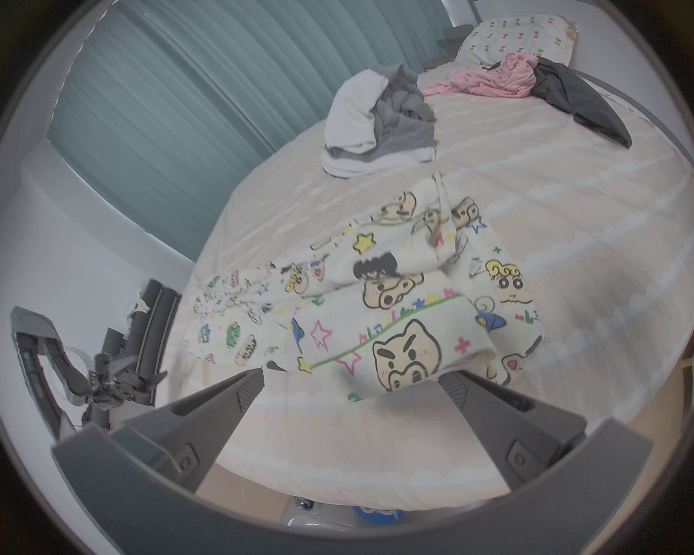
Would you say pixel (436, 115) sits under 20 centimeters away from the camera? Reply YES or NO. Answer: NO
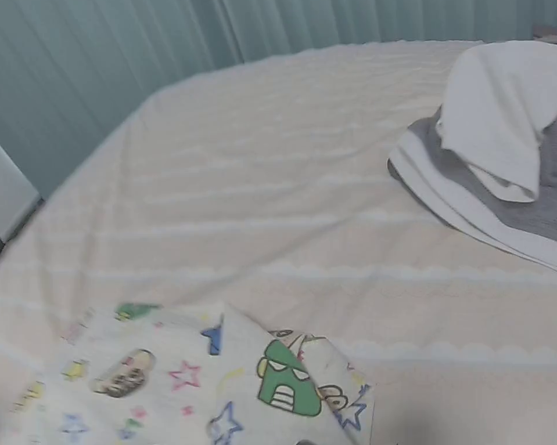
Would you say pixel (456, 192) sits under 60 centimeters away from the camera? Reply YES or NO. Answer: YES
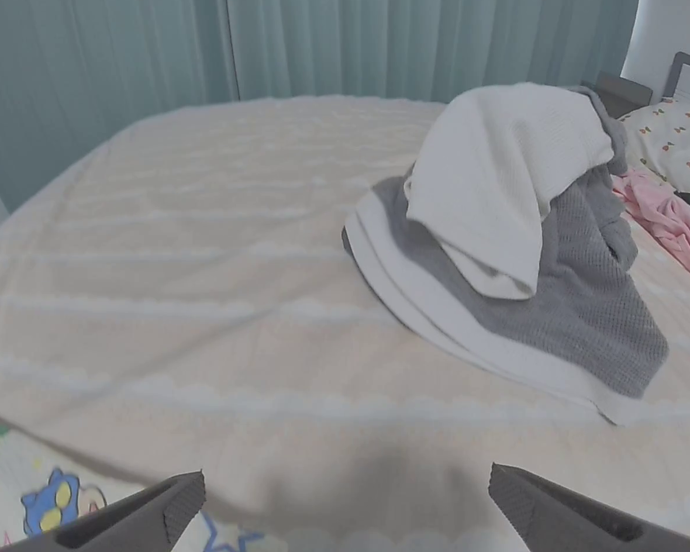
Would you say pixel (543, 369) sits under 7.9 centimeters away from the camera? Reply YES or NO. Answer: NO
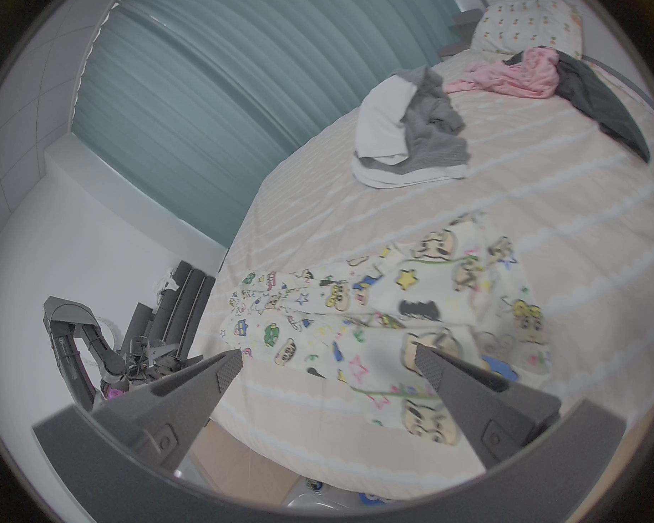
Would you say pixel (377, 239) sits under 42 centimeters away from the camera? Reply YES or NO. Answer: YES
